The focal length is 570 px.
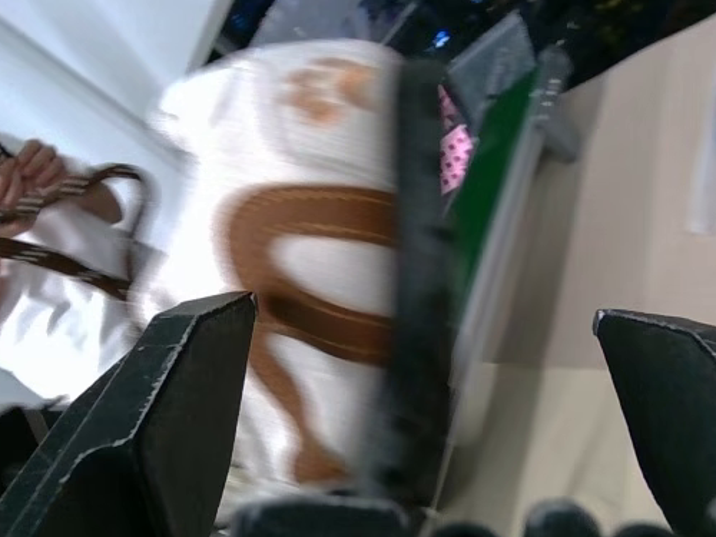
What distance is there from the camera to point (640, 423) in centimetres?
8.8

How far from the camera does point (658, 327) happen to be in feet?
0.269

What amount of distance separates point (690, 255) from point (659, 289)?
1.19 inches

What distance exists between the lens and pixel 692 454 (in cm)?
7.3

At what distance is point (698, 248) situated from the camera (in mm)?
365

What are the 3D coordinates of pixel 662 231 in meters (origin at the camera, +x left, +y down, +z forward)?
(-0.223, -0.027, 0.405)

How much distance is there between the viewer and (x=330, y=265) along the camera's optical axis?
0.385 ft

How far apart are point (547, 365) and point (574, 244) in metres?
0.125

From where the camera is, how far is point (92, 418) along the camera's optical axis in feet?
0.204

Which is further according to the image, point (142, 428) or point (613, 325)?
point (613, 325)

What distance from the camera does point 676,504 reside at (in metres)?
0.076

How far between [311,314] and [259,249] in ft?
0.060

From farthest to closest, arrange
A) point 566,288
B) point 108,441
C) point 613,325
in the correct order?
point 566,288
point 613,325
point 108,441

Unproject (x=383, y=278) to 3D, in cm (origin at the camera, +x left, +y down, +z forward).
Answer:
(-0.5, 0.2, 11.6)

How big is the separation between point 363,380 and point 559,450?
0.288 m

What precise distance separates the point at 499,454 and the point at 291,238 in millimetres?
330

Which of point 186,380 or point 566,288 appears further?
point 566,288

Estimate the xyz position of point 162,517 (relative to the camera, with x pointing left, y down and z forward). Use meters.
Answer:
(0.021, 0.027, 0.062)

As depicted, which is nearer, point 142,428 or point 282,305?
point 142,428

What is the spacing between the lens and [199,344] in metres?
0.075

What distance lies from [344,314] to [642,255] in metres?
0.361

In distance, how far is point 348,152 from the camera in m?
0.123

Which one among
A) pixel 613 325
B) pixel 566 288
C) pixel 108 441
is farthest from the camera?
pixel 566 288
